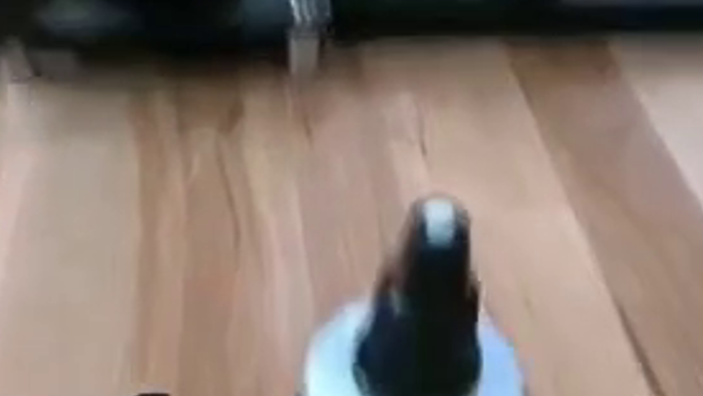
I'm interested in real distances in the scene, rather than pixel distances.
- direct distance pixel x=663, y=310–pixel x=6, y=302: 7.5 inches.
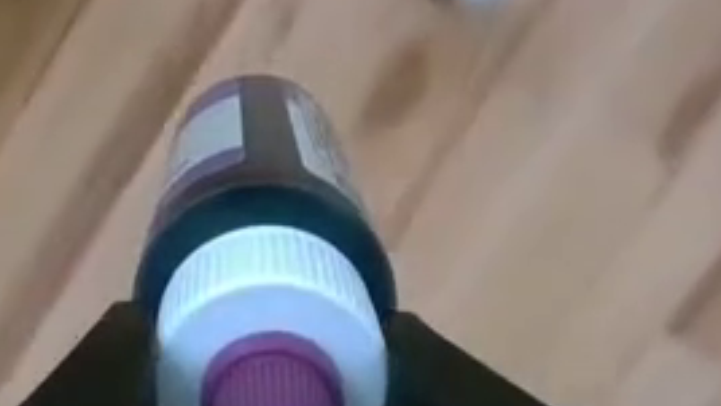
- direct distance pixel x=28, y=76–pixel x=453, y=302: 7.2 inches.
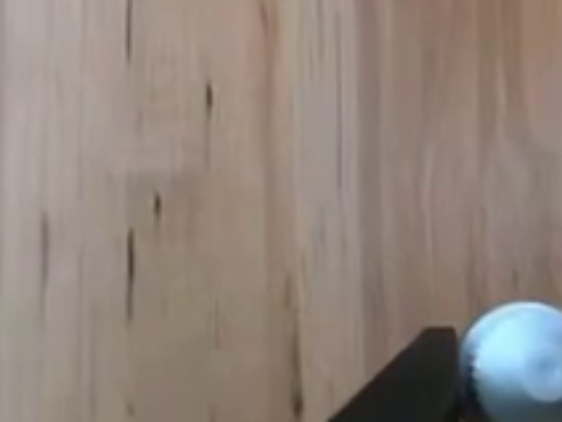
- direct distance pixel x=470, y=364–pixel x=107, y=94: 3.1 inches.
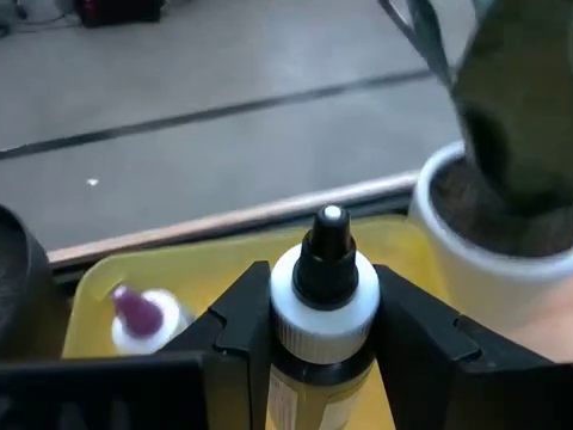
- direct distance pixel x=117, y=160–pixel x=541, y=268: 58.8 inches.
